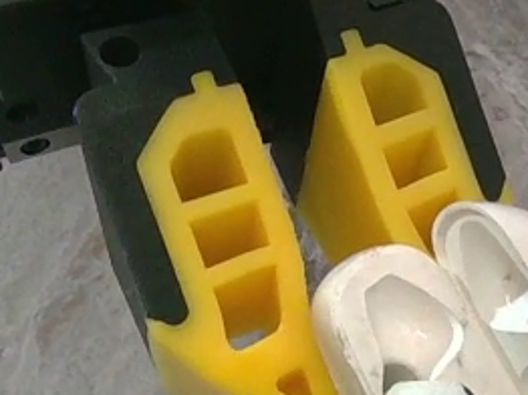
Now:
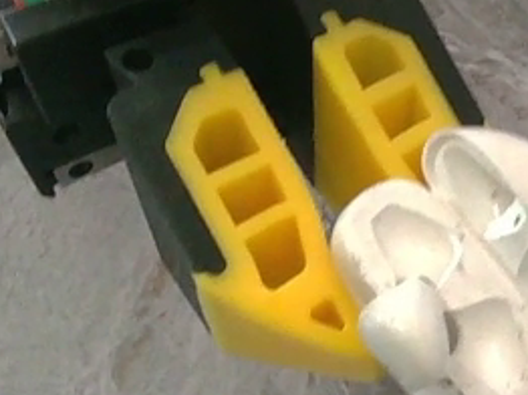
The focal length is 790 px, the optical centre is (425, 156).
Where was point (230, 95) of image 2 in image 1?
[222, 113]
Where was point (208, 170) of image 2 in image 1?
[183, 198]
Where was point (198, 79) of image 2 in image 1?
[188, 88]
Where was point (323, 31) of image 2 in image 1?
[341, 51]
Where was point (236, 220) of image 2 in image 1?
[207, 262]
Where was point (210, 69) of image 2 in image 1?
[203, 78]
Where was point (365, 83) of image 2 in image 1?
[379, 119]
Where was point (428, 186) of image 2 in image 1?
[435, 256]
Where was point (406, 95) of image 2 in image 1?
[422, 139]
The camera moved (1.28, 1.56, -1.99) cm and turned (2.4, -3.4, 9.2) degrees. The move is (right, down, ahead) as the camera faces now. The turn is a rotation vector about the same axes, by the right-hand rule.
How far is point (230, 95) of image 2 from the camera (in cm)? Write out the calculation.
Match in image 1: (222, 113)
Lens distortion: small
Corrected for the turn = (222, 113) rotated by (-2.4, 3.4, -9.2) degrees = (270, 175)
Parallax in y = 175 - 95 = 80 px
Pixels from centre = 175 - 156 = 19 px
Depth = (focal length * move down - pixels from centre * move ahead) / parallax = (790 * 1.56 - 19 * (-1.99)) / 80 = (1232.4 - (-37.81)) / 80 = 1270.21 / 80 = 15.9 cm
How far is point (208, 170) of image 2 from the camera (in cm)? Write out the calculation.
Match in image 1: (183, 198)
Lens distortion: small
Corrected for the turn = (183, 198) rotated by (-2.4, 3.4, -9.2) degrees = (245, 264)
Parallax in y = 264 - 170 = 94 px
Pixels from centre = 264 - 156 = 108 px
Depth = (focal length * move down - pixels from centre * move ahead) / parallax = (790 * 1.56 - 108 * (-1.99)) / 94 = (1232.4 - (-214.92)) / 94 = 1447.32 / 94 = 15.4 cm
